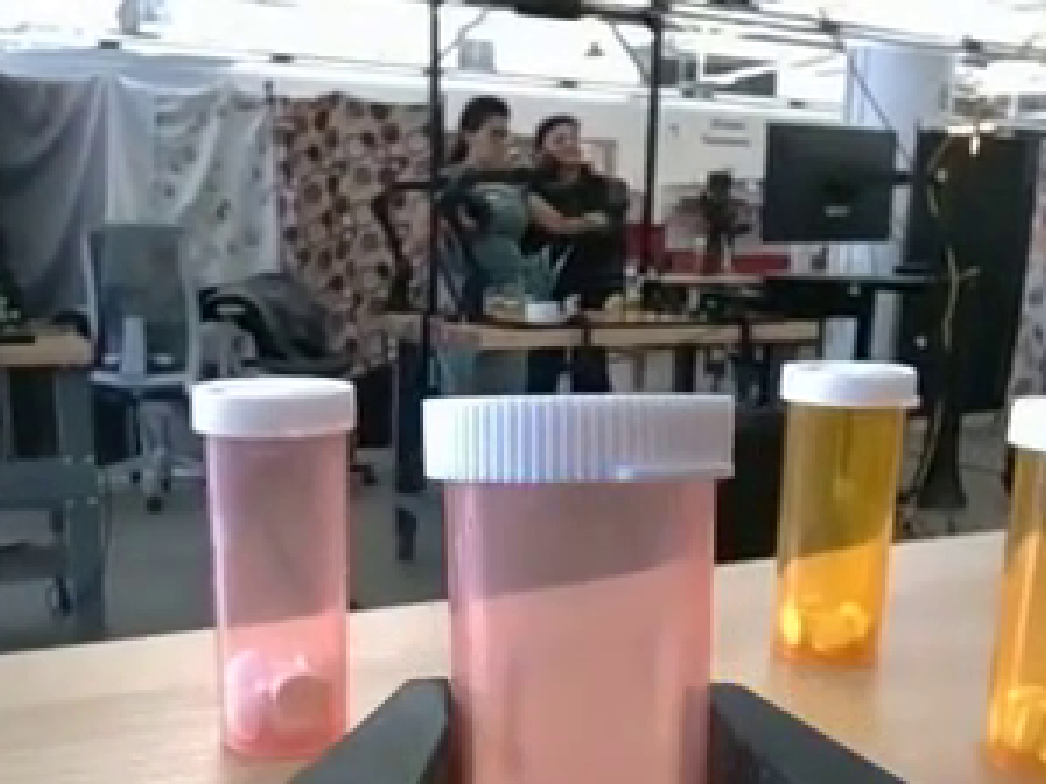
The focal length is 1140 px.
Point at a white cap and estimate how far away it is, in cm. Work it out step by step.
Position in the image: (495, 439)
Opposite edges: (425, 439), (729, 439)
Apparent size = 729 - 425 = 304 px
Actual size ≈ 2.6 cm
Distance from the camera = focal length * actual size / apparent size = 1140 * 2.6 / 304 = 9.8 cm
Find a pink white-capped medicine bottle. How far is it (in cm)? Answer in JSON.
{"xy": [578, 477], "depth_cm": 9.2}
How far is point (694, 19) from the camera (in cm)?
426.8
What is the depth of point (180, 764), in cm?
18.7
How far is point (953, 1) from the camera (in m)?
4.34
